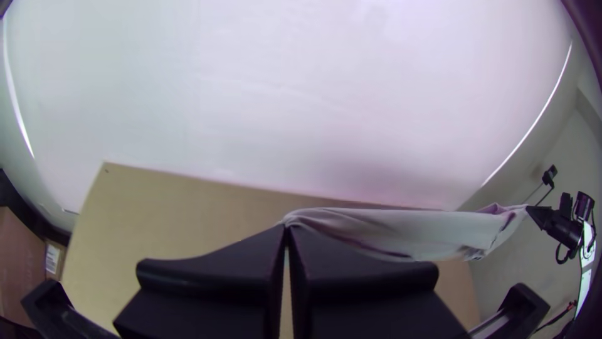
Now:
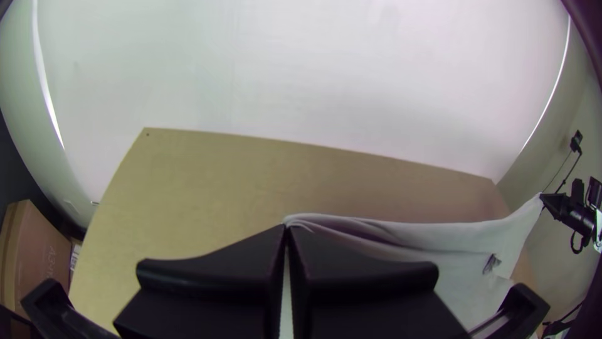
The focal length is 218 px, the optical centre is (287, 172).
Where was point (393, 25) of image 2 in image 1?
[346, 78]
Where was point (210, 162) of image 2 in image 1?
[159, 206]
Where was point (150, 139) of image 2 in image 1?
[109, 176]
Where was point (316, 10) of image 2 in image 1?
[259, 65]
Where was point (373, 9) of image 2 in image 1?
[324, 61]
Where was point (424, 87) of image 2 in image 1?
[375, 137]
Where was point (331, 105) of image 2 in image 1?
[272, 154]
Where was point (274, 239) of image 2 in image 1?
on the gripper
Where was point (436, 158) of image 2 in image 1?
[385, 196]
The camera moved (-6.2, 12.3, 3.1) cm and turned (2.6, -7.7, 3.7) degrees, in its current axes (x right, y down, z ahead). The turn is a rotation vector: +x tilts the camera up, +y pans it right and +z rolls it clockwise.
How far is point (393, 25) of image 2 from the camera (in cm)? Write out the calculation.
In image 1: (346, 78)
Lens distortion: too large to triangulate
Depth by eye ≈ 30.3 cm
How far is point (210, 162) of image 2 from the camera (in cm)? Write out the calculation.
In image 1: (159, 206)
Lens distortion: too large to triangulate
Depth by eye ≈ 38.5 cm
